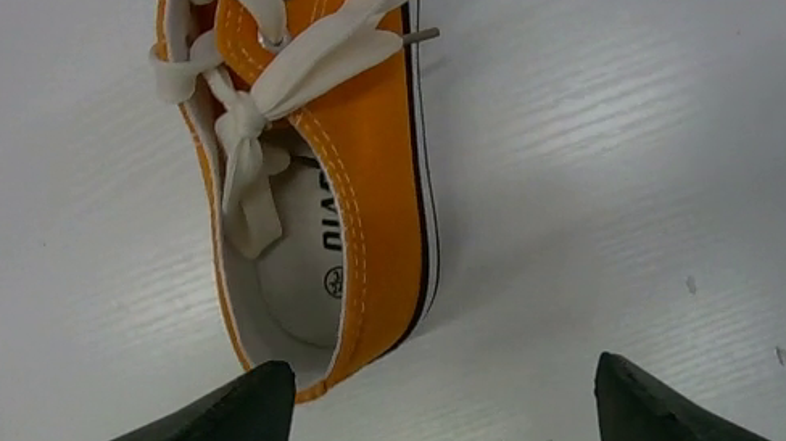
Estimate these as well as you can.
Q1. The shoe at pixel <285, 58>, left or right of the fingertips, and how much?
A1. 0.040 m to the left.

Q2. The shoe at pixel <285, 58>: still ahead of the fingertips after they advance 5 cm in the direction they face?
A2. Yes.

